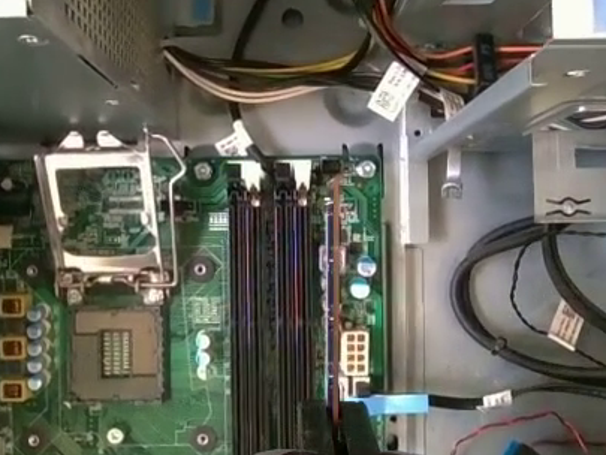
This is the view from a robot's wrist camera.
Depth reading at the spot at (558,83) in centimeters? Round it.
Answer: around 15 centimetres
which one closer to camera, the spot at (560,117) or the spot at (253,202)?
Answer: the spot at (560,117)
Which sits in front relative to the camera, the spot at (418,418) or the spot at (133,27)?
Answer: the spot at (133,27)
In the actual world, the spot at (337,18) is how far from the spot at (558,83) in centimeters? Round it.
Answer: around 15 centimetres
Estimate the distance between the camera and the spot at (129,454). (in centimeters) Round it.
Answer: around 26 centimetres
